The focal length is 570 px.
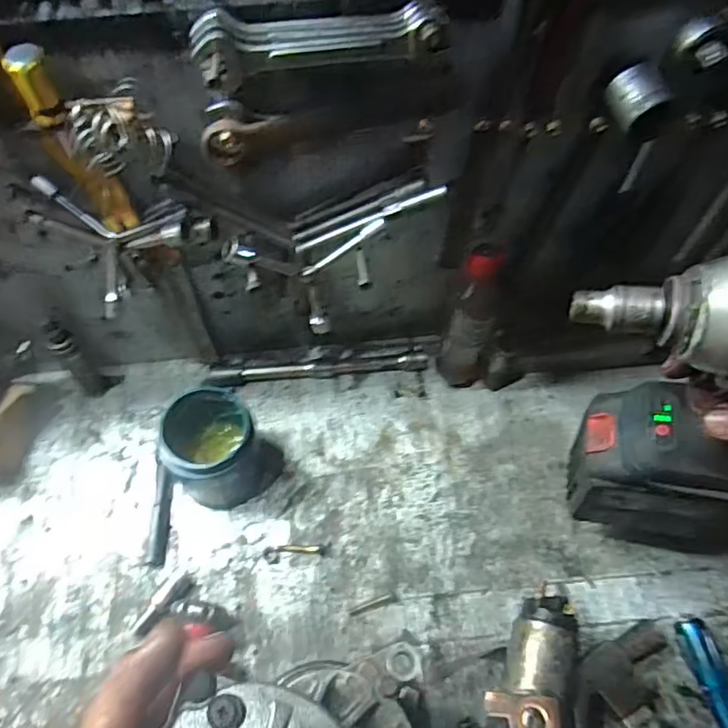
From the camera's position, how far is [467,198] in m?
0.499

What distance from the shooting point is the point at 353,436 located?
0.636 metres

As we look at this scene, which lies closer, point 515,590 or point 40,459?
point 515,590

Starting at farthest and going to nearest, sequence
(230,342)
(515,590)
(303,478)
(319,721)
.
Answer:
(230,342), (303,478), (515,590), (319,721)

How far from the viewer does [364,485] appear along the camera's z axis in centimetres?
60.3

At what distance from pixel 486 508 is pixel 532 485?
59 mm

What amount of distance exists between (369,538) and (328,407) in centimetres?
15.8

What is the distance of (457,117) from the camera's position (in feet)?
1.455

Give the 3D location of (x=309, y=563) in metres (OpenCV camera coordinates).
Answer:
(-0.057, 0.201, 0.555)

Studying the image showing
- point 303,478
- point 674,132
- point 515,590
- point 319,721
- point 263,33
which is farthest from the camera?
point 303,478

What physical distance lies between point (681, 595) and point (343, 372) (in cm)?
40.3

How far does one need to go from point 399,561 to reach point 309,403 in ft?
0.667

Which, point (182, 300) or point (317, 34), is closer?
point (317, 34)

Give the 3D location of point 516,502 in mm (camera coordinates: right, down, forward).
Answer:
(156, 148, 604)

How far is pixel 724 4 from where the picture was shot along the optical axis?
41.2 centimetres

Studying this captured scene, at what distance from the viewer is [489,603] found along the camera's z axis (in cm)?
54.1

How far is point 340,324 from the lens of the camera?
0.655m

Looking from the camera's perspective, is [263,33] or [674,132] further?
[674,132]

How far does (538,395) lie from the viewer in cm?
68.1

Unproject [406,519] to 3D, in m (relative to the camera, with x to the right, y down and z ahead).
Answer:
(0.040, 0.163, 0.585)

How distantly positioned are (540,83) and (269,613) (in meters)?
0.496

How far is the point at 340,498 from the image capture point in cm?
59.4

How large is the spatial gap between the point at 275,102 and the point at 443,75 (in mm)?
120
